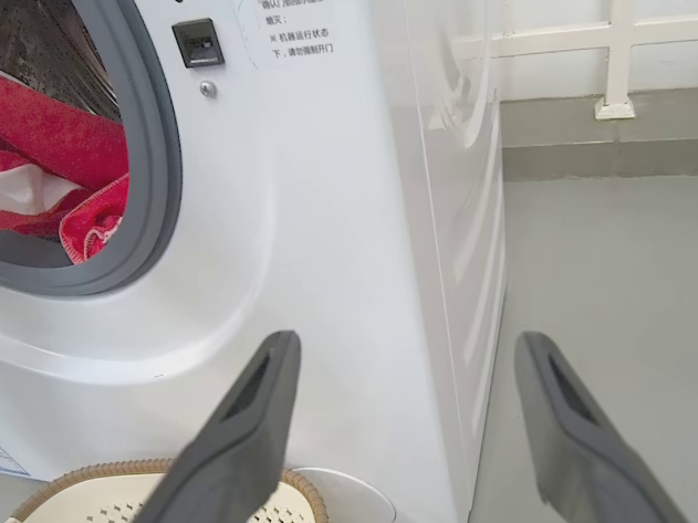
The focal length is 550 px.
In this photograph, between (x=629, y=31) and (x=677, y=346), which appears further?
(x=629, y=31)

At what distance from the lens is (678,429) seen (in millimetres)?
508

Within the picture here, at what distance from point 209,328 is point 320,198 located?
162 mm

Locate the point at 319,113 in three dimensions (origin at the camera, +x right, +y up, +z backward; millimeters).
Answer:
(-13, 67, -243)

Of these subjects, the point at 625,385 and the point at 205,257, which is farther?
the point at 625,385

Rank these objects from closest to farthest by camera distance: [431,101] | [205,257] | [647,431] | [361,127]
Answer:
1. [361,127]
2. [431,101]
3. [205,257]
4. [647,431]

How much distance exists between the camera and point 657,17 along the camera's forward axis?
86.5 centimetres

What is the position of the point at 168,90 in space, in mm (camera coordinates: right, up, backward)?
(-94, 90, -288)

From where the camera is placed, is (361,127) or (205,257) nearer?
(361,127)

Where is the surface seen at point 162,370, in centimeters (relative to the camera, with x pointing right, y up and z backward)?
(-14.0, -8.2, -41.8)

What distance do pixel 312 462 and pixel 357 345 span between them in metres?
0.148

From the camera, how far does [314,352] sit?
0.345m

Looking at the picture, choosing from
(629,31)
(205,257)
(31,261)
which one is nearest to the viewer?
(205,257)

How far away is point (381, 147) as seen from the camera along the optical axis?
0.244 m

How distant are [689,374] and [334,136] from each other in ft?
1.690

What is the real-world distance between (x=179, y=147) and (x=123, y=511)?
0.345 metres

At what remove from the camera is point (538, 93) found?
992 millimetres

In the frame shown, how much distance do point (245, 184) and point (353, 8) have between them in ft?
0.406

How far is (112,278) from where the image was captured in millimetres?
391

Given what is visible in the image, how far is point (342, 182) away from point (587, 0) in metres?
0.827

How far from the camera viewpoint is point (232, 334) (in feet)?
1.186

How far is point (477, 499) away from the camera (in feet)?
1.654

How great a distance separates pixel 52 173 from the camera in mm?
383
